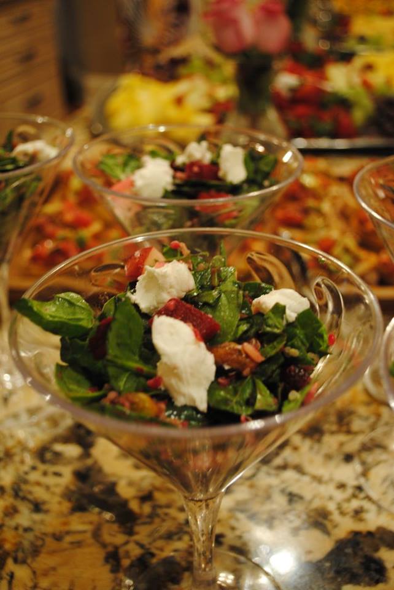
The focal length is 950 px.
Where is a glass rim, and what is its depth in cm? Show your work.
Location: (199, 430)
Edges: (18, 365), (380, 332)
Size in the image = √((380 - 18)² + (365 - 332)²) = 364 px
Actual size ≈ 11.6 cm
Distance from the camera = focal length × actual size / size in the image = 950 × 11.6 / 364 = 30.3 cm
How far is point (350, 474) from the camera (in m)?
0.442
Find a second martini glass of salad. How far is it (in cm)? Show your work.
Location: (188, 176)
Edges: (79, 176), (300, 172)
Size in the image = √((300 - 79)² + (176 - 172)²) = 221 px
Actual size ≈ 10.7 cm
Distance from the camera = focal length × actual size / size in the image = 950 × 10.7 / 221 = 46.0 cm
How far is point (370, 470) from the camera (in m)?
0.445
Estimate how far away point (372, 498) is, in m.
0.429
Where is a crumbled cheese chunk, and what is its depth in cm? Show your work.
Location: (182, 362)
Edges: (164, 315), (203, 411)
Size in the image = √((203 - 164)² + (411 - 315)²) = 104 px
Actual size ≈ 3.5 cm
Distance from the camera = focal length × actual size / size in the image = 950 × 3.5 / 104 = 32.0 cm
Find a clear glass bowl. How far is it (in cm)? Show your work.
Location: (191, 206)
Edges: (75, 173), (294, 178)
Size in the image = √((294 - 75)² + (178 - 173)²) = 219 px
Actual size ≈ 10.6 cm
Distance from the camera = focal length × actual size / size in the image = 950 × 10.6 / 219 = 46.0 cm
